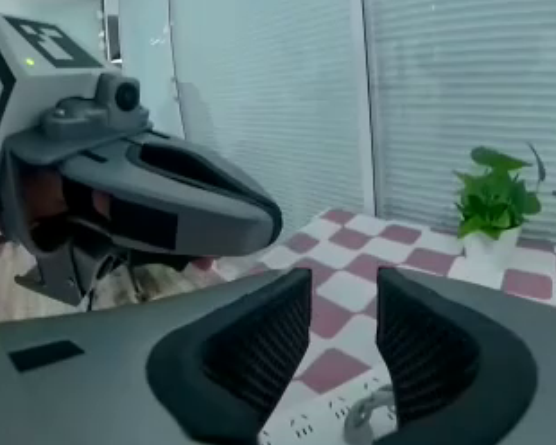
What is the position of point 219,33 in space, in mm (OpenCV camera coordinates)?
(-258, -682, 869)

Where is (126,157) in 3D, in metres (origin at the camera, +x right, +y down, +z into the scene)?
(-0.080, -0.030, 0.138)

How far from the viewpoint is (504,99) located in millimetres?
355

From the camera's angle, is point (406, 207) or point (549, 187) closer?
point (549, 187)

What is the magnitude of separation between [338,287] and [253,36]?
30.64 inches

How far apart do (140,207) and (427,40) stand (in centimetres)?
57.8

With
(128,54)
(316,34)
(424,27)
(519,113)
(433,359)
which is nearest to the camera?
(433,359)

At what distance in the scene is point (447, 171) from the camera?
0.519m

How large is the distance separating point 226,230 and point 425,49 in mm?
554

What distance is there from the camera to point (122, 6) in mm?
1602

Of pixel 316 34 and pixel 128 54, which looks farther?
pixel 128 54

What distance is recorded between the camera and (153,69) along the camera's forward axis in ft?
4.742

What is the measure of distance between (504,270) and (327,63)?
62.3 cm

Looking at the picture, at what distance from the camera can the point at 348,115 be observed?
63.4 centimetres

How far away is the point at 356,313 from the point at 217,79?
961 millimetres

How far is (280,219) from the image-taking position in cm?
14.4

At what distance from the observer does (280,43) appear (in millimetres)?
684

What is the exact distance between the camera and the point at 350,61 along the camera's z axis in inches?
21.84

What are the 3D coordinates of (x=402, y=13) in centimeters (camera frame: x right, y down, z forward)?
(24.9, -43.2, 41.0)

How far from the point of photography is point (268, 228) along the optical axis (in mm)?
138

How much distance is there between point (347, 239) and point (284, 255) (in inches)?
5.61

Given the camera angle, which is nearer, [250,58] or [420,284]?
[420,284]

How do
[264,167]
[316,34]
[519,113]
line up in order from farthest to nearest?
[264,167], [316,34], [519,113]
